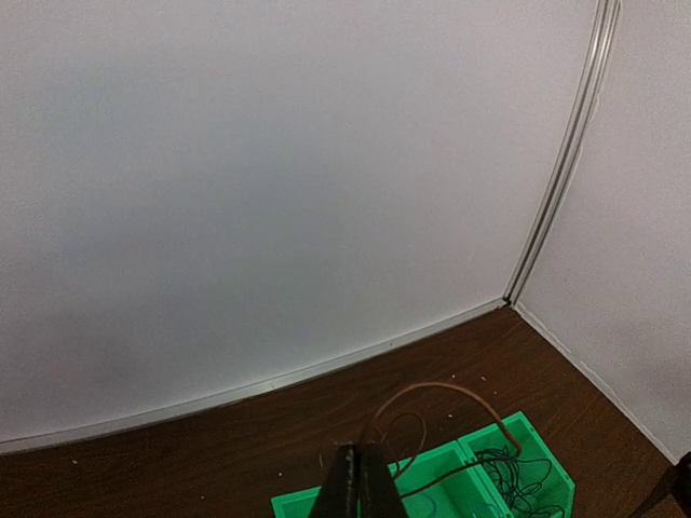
Of point column 401, row 54 and point column 565, row 401, the lower depth value goes to point column 401, row 54.
Relative to the camera, point column 295, row 325 sits at a depth of 53.6 centimetres.
The depth at point column 172, row 75 is 27.1 centimetres.
